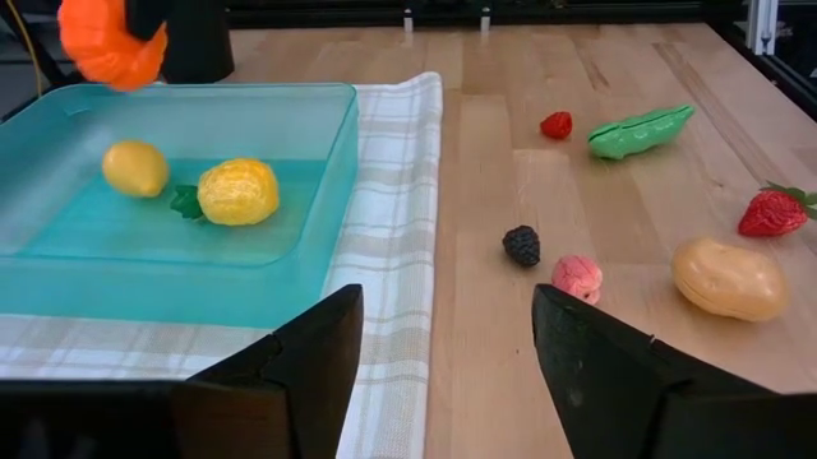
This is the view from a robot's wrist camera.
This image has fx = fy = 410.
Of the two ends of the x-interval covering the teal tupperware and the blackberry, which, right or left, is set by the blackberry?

right

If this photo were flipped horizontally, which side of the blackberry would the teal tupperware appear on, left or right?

right

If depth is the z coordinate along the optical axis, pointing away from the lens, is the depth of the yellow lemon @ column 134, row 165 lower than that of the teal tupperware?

no

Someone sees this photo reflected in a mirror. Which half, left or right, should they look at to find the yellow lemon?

right

